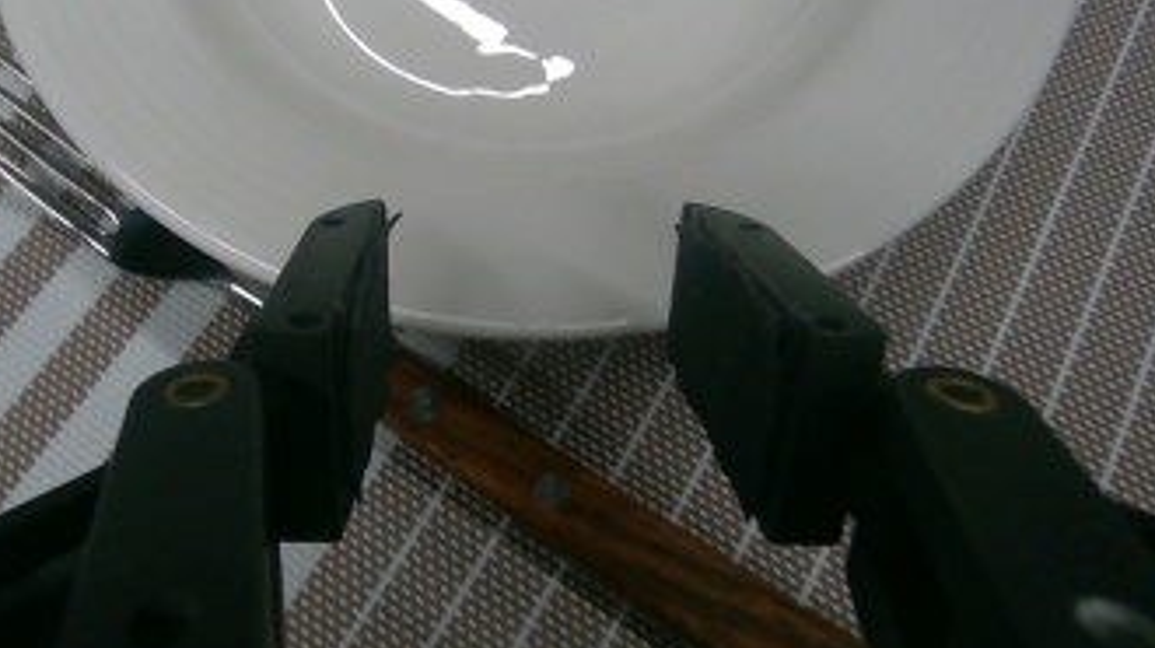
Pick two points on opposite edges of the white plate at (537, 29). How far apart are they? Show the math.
Actual size ≈ 17.2 cm
Edge pixels: (36, 80), (1041, 80)
Size in the image = 1041 − 36 = 1005 px
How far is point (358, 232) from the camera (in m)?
0.090
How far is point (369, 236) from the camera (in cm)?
9.0
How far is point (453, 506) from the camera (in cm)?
14.2
